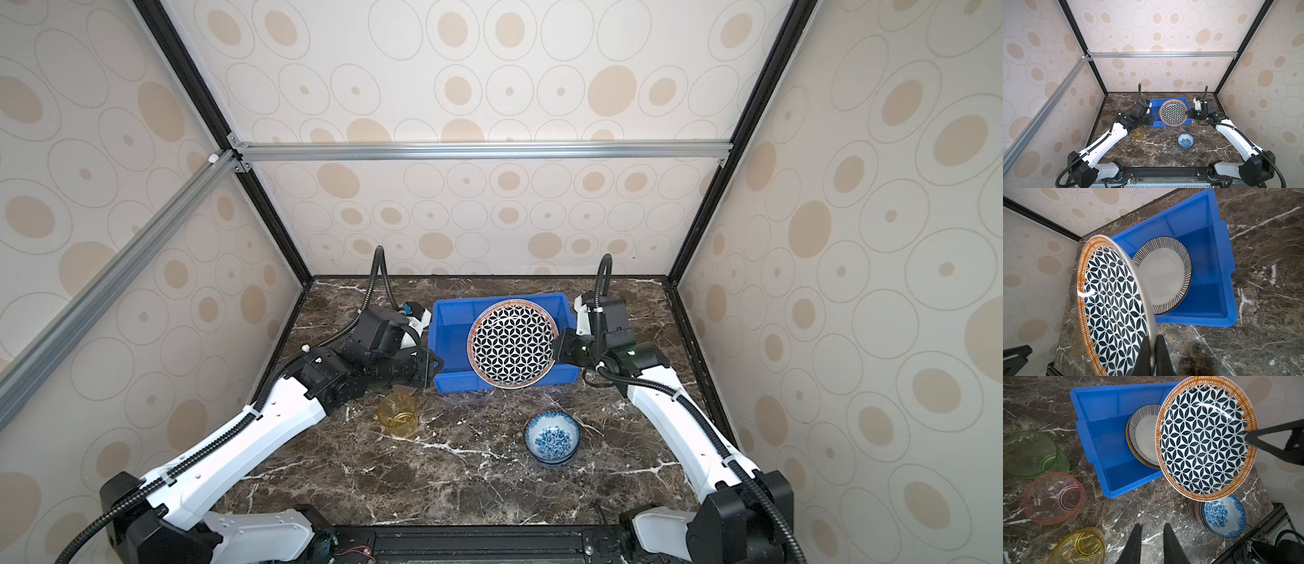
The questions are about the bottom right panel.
Measured at the fingertips, my distance to the pink cup at x=1053, y=498 is 27.3cm.
Relative to the jaws, the side-to-side position of the blue-floral bowl at x=1223, y=515 is 22.3cm to the right.
In the gripper's forward direction, the gap from the tips to the blue-floral bowl at x=1223, y=515 measures 16.8cm.
